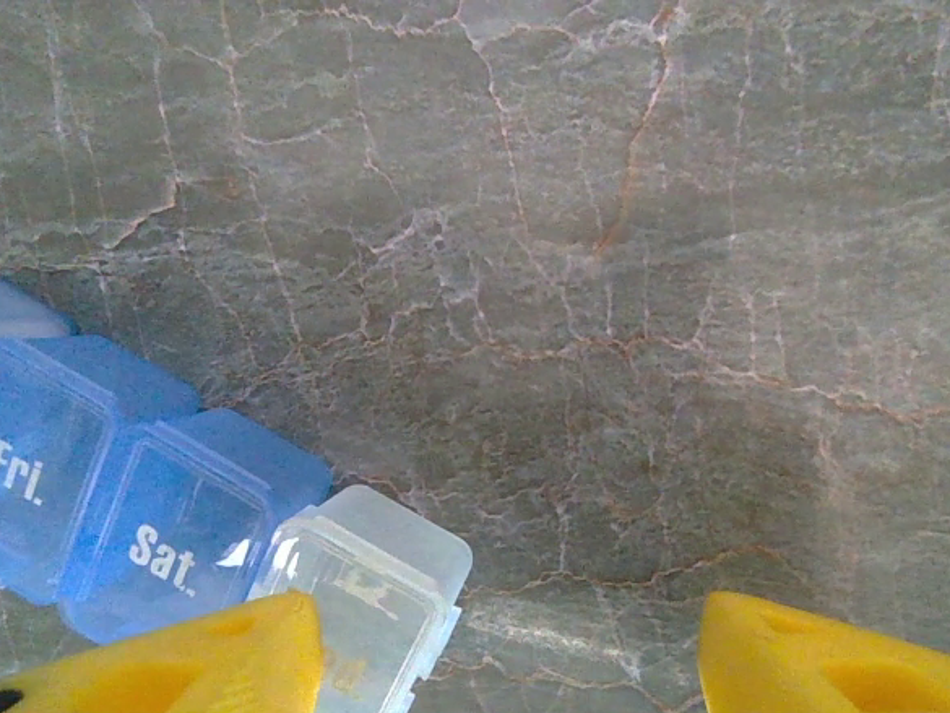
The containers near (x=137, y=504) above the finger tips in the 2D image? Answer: Yes.
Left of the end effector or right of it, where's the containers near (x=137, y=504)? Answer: From what I can see, left.
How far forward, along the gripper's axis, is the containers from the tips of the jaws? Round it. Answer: About 1cm, forward only.
